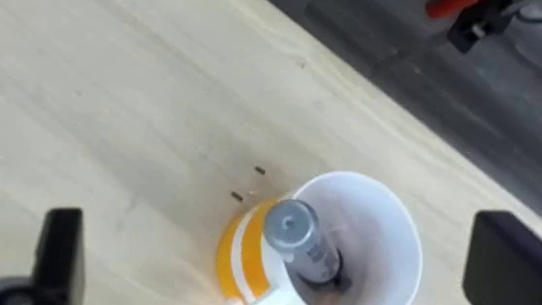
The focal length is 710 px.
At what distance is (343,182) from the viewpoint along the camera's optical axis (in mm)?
335

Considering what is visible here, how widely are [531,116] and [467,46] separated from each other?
1201 millimetres

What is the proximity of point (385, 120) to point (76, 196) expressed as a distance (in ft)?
0.66

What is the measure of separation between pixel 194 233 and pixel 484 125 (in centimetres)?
139.7

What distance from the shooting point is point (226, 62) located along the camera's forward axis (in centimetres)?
42.0

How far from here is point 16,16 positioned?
36.8 cm

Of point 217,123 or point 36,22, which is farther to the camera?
point 217,123

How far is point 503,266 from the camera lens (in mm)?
155

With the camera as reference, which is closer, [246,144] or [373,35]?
[246,144]

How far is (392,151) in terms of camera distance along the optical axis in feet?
1.50

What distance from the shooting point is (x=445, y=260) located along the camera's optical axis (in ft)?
1.49

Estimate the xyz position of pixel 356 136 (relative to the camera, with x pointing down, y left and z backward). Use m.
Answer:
(-0.009, -0.050, -0.448)

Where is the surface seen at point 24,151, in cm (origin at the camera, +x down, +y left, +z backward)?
(-0.1, 12.7, -35.4)

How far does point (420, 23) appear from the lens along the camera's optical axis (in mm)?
1699

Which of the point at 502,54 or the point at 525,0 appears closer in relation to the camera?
the point at 525,0

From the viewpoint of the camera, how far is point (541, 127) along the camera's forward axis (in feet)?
5.77

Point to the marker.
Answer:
[302,241]

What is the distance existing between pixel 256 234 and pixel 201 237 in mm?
65
